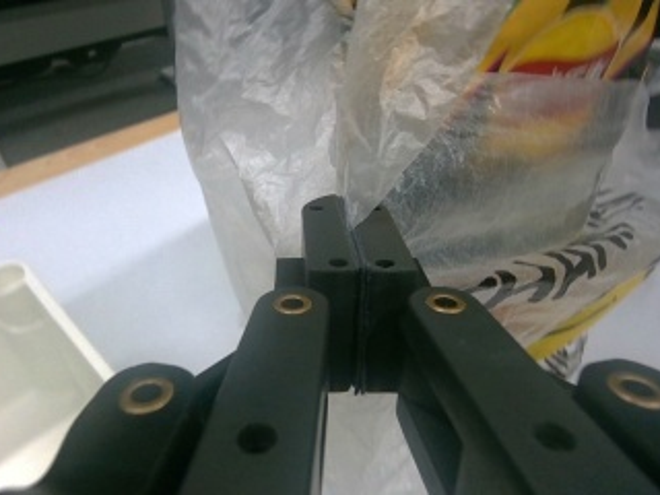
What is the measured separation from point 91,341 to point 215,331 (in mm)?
72

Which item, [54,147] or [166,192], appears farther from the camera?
[54,147]

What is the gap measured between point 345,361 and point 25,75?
2214mm

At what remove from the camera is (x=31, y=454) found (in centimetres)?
21.0

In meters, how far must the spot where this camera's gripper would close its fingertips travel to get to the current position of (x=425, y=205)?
0.04

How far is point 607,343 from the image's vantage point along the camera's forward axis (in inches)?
11.43

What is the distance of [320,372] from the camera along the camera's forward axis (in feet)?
0.20

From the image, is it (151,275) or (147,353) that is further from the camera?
(151,275)

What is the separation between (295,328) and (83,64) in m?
2.26

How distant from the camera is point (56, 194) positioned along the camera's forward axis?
0.35m

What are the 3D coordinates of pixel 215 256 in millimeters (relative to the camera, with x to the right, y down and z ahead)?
(-81, 7, 314)

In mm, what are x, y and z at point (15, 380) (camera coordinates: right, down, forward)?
(-159, 67, 218)

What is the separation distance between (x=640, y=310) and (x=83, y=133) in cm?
169.7

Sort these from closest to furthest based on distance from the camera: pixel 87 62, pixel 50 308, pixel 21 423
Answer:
pixel 50 308, pixel 21 423, pixel 87 62

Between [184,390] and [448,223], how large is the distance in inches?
4.00

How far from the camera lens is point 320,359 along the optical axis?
0.06m

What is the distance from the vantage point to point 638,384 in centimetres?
6.2

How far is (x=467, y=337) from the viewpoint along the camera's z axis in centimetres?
6.7

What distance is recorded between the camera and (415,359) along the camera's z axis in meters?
0.08

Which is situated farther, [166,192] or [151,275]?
[166,192]

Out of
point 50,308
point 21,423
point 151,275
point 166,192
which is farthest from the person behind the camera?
point 166,192

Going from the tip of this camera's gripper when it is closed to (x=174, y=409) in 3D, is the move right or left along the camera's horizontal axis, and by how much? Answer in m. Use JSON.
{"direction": "left", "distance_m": 0.020}

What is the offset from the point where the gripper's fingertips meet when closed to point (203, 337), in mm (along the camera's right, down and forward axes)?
(-77, 59, 160)

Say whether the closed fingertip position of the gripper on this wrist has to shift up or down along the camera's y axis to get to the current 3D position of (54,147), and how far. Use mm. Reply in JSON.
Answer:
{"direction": "up", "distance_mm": 334}

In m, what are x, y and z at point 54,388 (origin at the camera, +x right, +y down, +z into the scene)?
(-0.145, 0.074, 0.228)

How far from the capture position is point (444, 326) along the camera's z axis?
69 mm

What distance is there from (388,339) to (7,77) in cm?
220.6
